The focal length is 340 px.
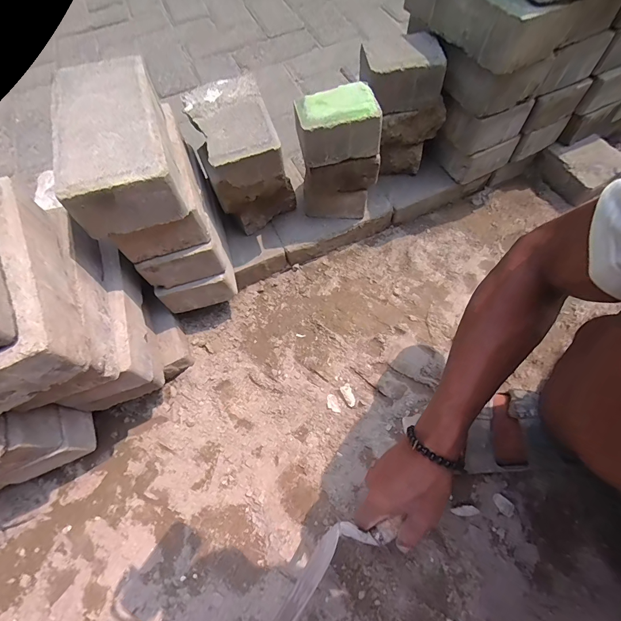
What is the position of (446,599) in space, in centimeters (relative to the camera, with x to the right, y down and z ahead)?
(16.6, 35.1, 41.1)

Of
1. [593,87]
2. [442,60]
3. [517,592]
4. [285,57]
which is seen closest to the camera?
[517,592]

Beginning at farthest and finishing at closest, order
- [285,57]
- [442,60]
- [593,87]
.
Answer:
[285,57], [593,87], [442,60]

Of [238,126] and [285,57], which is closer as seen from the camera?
[238,126]

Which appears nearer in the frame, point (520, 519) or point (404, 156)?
point (520, 519)

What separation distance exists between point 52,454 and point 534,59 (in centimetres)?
76.6

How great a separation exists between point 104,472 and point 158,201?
404mm

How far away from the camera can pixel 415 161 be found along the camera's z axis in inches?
23.27

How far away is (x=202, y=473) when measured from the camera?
493mm

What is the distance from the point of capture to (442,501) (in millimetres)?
331

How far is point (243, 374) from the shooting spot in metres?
0.549

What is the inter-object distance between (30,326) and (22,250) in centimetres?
8.0

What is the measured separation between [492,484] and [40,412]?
0.564 meters

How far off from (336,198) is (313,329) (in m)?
0.217

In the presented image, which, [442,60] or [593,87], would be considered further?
[593,87]

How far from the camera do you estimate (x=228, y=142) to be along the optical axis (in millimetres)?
419

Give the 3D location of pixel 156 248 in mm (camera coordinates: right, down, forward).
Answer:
(-186, -75, 416)

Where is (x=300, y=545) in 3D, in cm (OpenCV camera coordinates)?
(-1.2, 30.2, 43.7)

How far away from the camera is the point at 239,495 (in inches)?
18.68

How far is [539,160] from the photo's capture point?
2.066 ft

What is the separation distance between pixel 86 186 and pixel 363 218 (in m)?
0.406

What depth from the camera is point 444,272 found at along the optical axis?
1.969 ft

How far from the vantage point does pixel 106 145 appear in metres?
0.335
